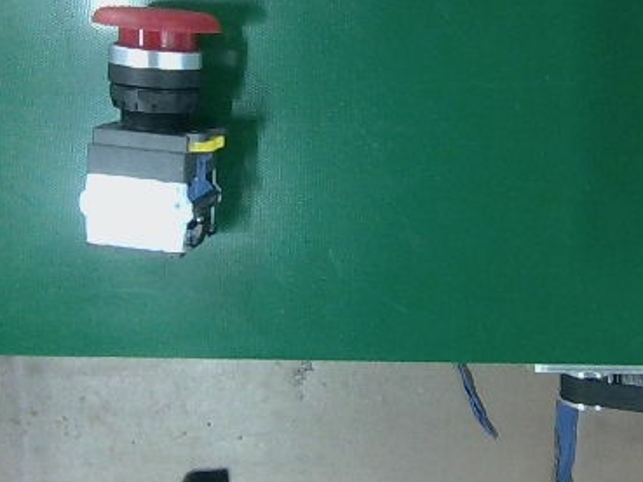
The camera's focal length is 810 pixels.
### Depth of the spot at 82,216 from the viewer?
29.7cm.

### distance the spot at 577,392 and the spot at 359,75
14.5cm.

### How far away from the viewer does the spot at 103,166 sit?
26.5cm.

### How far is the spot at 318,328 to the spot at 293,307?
1.1cm.

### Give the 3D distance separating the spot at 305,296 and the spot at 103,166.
8.0cm.

